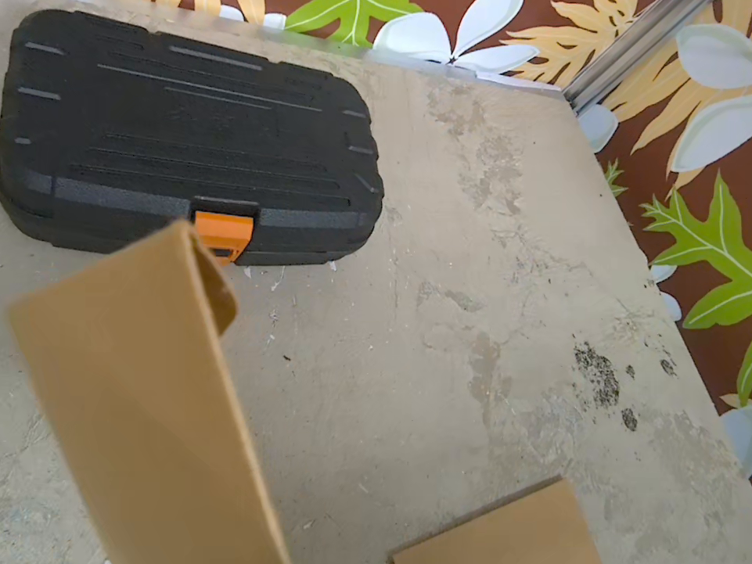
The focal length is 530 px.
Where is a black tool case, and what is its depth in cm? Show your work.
Position in the image: (155, 130)
Opposite edges: (0, 120), (377, 172)
Size in the image = √((377 - 0)² + (172 - 120)²) = 381 px
Actual size ≈ 23.0 cm
Distance from the camera = focal length · actual size / size in the image = 530 · 23.0 / 381 = 32.0 cm
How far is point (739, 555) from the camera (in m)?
0.45
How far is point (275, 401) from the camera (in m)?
0.34
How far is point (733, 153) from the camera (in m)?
0.58
